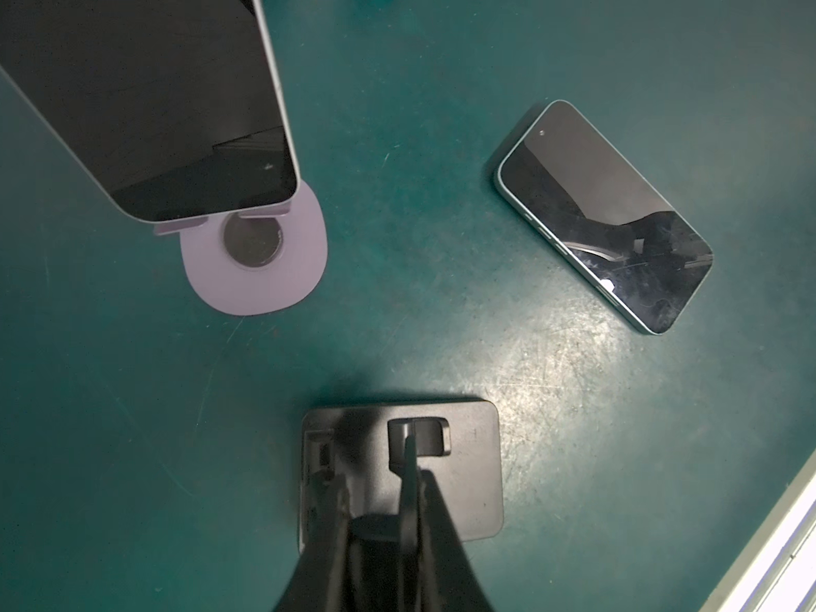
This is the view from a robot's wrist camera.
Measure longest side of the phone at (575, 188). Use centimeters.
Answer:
Approx. 14.7 cm
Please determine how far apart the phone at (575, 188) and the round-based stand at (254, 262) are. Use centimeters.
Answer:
Approx. 20.4 cm
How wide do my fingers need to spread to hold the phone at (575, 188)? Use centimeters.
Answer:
Approx. 7.5 cm
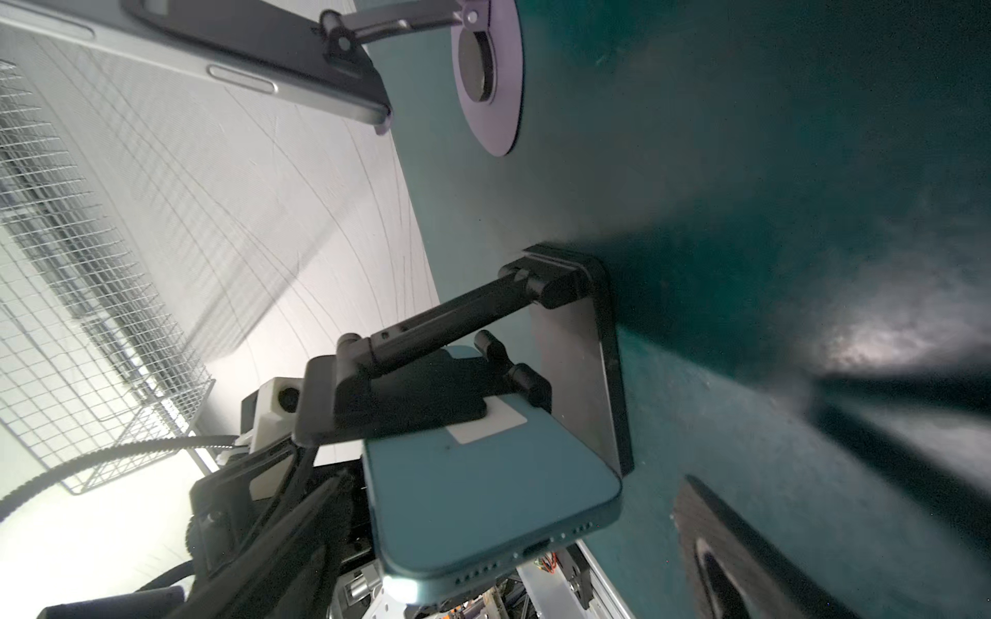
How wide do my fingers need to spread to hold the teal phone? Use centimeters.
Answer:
Approx. 6.9 cm
